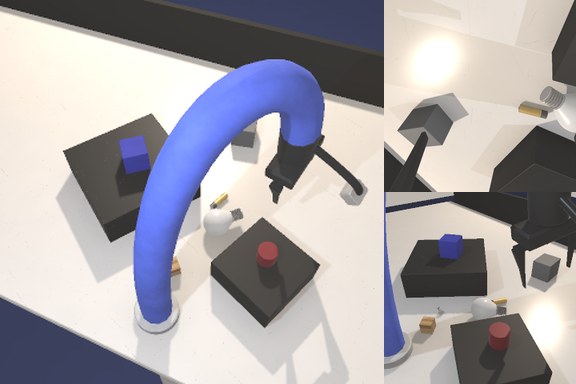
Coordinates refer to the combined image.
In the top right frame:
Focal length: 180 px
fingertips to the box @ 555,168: 23.1 centimeters
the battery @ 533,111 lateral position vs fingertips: 5.6 centimeters right
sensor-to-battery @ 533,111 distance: 31.9 centimeters
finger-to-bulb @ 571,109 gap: 16.1 centimeters
